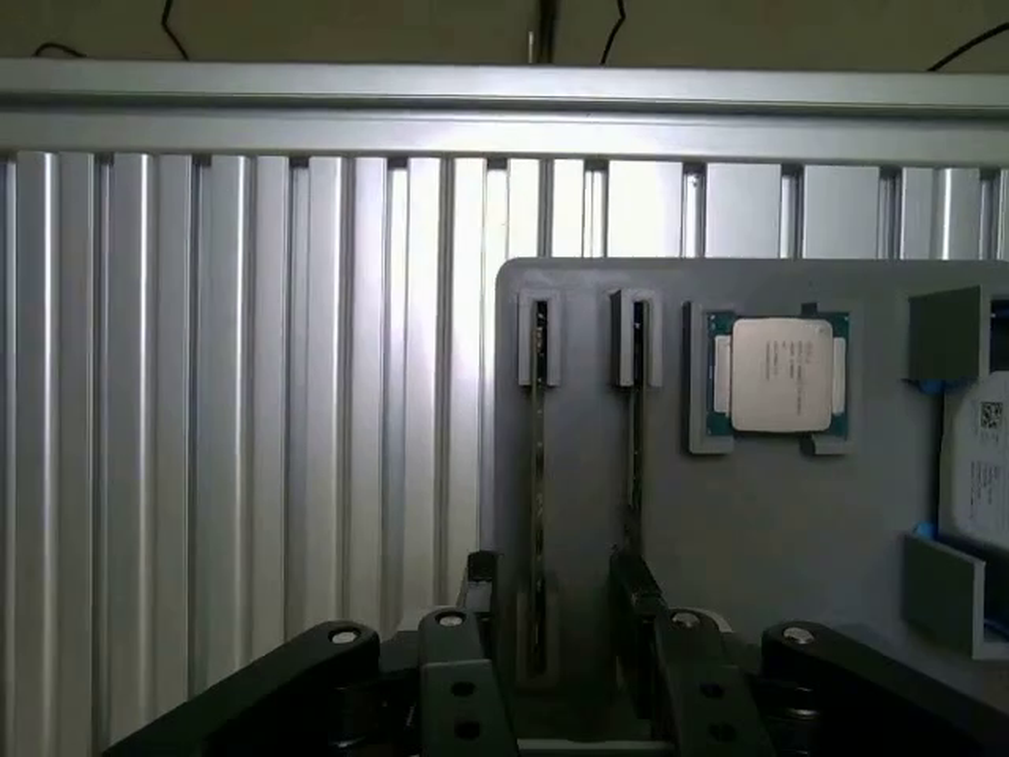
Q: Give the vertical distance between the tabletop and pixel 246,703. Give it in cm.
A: Approx. 17.3 cm.
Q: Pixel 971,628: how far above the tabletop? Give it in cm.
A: Approx. 4.6 cm.
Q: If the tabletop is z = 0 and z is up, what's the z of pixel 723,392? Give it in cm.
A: Approx. 2.2 cm.
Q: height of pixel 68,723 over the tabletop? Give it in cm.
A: Approx. 0.0 cm.
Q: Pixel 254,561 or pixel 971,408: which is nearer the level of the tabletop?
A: Pixel 254,561.
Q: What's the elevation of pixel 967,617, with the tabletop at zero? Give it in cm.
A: Approx. 4.4 cm.
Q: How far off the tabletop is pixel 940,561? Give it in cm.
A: Approx. 3.0 cm.
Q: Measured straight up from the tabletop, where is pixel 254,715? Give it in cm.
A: Approx. 17.3 cm.
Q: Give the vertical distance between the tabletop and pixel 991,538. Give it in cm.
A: Approx. 4.0 cm.
